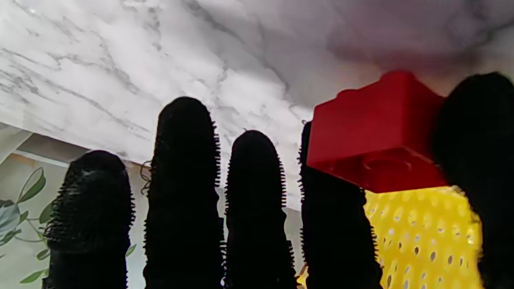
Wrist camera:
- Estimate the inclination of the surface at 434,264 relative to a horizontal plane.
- 72°
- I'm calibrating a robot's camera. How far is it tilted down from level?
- 15°
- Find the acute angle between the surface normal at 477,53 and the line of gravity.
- 0°
